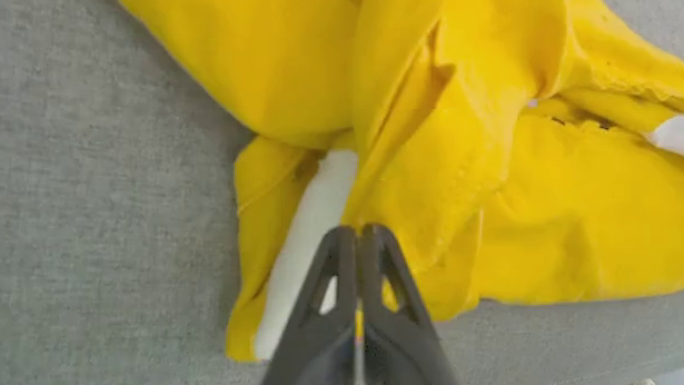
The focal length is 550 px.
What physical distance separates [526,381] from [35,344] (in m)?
0.191

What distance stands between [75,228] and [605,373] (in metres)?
0.260

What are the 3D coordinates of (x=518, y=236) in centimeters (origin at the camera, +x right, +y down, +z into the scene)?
(6.3, 1.6, 19.4)

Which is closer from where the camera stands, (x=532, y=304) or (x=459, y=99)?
(x=459, y=99)

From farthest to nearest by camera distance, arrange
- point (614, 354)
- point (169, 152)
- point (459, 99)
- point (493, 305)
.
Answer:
point (614, 354)
point (493, 305)
point (169, 152)
point (459, 99)

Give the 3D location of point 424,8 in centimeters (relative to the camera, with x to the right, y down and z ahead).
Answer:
(1.7, -3.8, 11.4)

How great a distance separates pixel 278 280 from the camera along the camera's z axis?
0.427 feet

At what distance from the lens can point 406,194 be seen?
11.1 cm

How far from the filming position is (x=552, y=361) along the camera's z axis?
24.1 centimetres

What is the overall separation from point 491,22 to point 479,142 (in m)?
0.050

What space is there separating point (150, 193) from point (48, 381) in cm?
4.7

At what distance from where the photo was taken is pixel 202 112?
0.454ft

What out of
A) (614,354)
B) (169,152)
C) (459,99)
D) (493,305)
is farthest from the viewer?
(614,354)

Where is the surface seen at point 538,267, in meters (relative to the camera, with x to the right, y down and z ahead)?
(0.075, 0.029, 0.208)

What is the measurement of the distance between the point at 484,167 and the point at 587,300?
6.90 inches

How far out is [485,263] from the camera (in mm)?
188

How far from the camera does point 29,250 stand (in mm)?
114

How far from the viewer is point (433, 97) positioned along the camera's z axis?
0.115 meters

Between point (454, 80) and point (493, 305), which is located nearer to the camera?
point (454, 80)

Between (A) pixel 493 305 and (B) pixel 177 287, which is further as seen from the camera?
(A) pixel 493 305

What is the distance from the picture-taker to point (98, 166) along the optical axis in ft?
0.404

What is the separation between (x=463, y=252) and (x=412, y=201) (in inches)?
2.24

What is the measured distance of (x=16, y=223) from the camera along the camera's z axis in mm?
113
